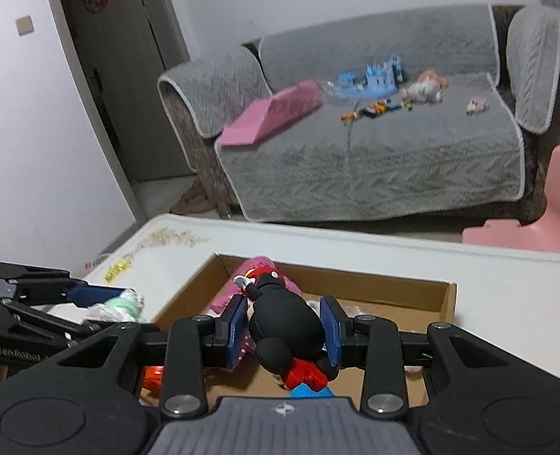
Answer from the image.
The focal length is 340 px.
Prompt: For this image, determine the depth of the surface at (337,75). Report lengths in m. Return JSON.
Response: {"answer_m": 1.463}

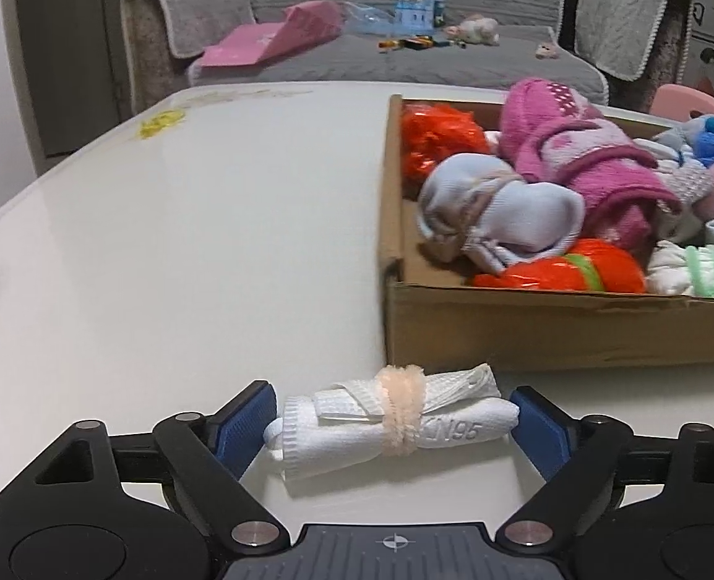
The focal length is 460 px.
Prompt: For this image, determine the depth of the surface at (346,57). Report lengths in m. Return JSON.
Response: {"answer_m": 1.136}

